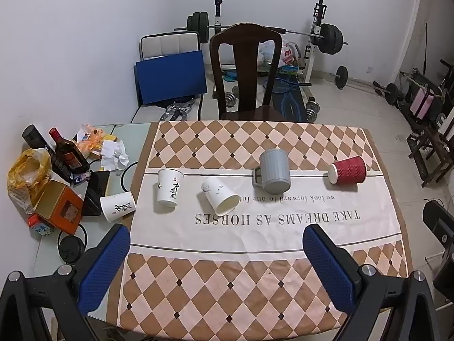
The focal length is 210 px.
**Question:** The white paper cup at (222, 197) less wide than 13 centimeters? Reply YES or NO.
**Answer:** YES

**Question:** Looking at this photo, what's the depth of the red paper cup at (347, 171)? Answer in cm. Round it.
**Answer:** Roughly 55 centimeters from the viewpoint.

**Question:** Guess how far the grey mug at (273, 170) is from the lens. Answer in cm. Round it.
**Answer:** Around 55 centimeters.

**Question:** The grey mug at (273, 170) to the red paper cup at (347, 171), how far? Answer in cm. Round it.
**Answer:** Around 25 centimeters.

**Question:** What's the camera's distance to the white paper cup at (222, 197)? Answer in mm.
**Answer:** Roughly 513 millimeters.

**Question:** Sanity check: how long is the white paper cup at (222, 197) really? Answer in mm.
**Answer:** My estimate is 107 millimeters.

